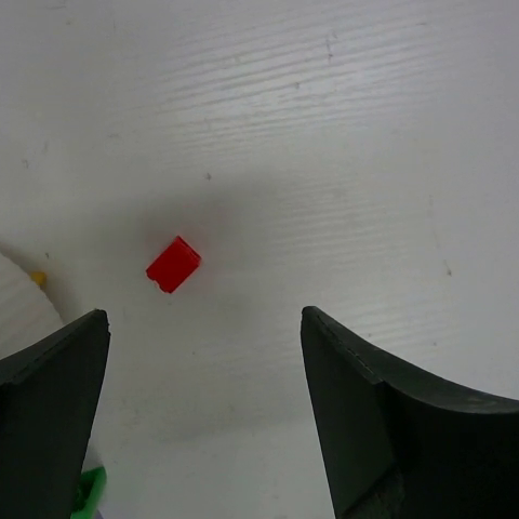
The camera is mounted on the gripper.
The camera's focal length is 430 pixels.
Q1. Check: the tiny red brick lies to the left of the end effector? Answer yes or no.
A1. yes

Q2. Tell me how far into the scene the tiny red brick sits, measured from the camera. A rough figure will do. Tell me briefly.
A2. Its depth is about 20 cm.

